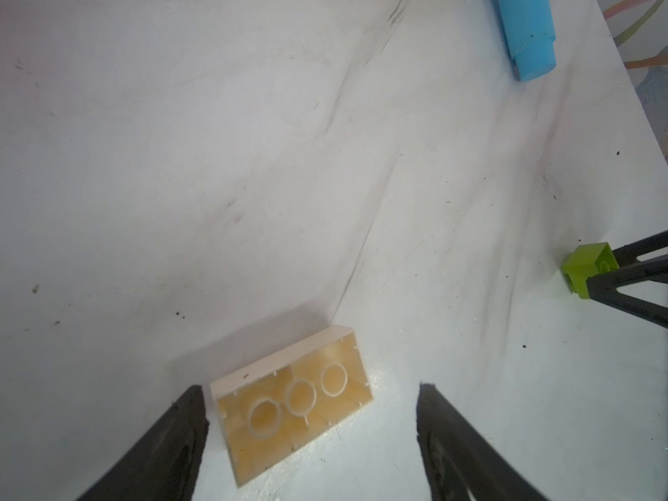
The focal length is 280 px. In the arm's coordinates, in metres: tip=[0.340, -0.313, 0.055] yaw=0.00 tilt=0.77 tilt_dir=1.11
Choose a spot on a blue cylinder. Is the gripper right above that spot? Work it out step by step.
Blue cylinder: pixel (526, 12)
Spot straight below the gripper: (290, 385)
Gap right in the image ≈ 0.197 m
Gap up in the image ≈ 0.250 m
Image right, in the arm's axes = (cos(yaw), sin(yaw)) = (cos(0.00), sin(0.00)) = (1.000, 0.000)
Image up, in the arm's axes = (-sin(yaw), cos(yaw)) = (0.000, 1.000)
Move = gap right * image right + gap up * image up = 0.197 * (1.000, 0.000) + 0.250 * (0.000, 1.000) = (0.197, 0.250) m
Target = tip + move = (0.340, -0.313) + (0.197, 0.250) = (0.537, -0.063) m
Distance to move = sqrt(0.197^2 + 0.250^2) = 0.318 m
Lined up (within 0.02 m)? 0.318 >= 0.02, so no
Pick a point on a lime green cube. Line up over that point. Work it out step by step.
Lime green cube: pixel (590, 261)
Spot straight below the gripper: (290, 385)
Gap right in the image ≈ 0.248 m
Gap up in the image ≈ 0.061 m
Image right, in the arm's axes = (cos(yaw), sin(yaw)) = (cos(0.00), sin(0.00)) = (1.000, 0.000)
Image up, in the arm's axes = (-sin(yaw), cos(yaw)) = (0.000, 1.000)
Move = gap right * image right + gap up * image up = 0.248 * (1.000, 0.000) + 0.061 * (0.000, 1.000) = (0.248, 0.061) m
Target = tip + move = (0.340, -0.313) + (0.248, 0.061) = (0.588, -0.252) m
Distance to move = sqrt(0.248^2 + 0.061^2) = 0.255 m
Lined up before moving (within 0.02 m)? 0.255 >= 0.02, so no
